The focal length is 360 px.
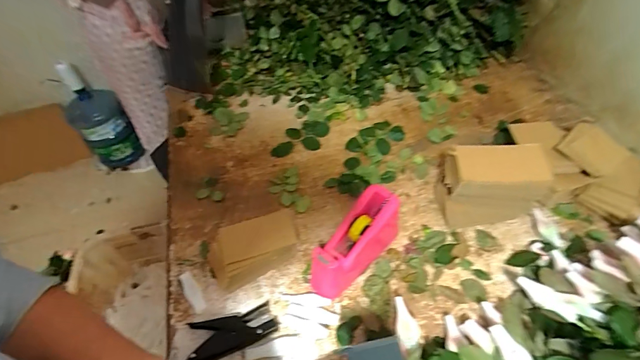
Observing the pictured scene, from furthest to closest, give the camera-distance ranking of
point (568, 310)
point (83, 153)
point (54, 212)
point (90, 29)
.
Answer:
point (83, 153) > point (54, 212) > point (90, 29) > point (568, 310)

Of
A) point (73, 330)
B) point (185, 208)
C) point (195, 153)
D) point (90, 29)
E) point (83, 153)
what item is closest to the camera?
point (73, 330)

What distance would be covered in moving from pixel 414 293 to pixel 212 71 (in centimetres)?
83.6

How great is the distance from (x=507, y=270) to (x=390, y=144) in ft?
1.183

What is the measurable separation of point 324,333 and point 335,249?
0.136 meters

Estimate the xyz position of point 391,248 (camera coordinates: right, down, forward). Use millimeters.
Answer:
(136, 131, 681)

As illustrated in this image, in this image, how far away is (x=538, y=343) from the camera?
0.503m

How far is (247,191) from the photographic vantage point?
2.575ft

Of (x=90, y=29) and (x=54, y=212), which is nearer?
(x=90, y=29)

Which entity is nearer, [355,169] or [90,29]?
[355,169]

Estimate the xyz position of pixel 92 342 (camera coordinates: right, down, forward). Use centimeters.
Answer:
(-22.7, 16.2, 35.7)

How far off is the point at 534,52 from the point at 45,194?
2.172 meters

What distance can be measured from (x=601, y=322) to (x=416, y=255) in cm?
27.7

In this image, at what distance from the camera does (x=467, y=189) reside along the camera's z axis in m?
0.604

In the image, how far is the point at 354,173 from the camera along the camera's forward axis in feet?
2.555

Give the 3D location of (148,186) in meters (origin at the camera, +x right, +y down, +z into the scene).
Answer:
(-0.855, 0.033, 1.785)

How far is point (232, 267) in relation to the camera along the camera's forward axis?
647 mm

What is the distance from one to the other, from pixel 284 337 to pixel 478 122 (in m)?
0.661

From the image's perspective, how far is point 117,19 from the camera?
1.028 m

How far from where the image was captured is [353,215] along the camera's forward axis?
2.090 feet

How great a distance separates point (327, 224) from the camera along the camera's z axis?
0.714 m

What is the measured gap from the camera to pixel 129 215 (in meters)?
1.705

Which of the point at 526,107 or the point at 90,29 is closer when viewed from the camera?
the point at 526,107
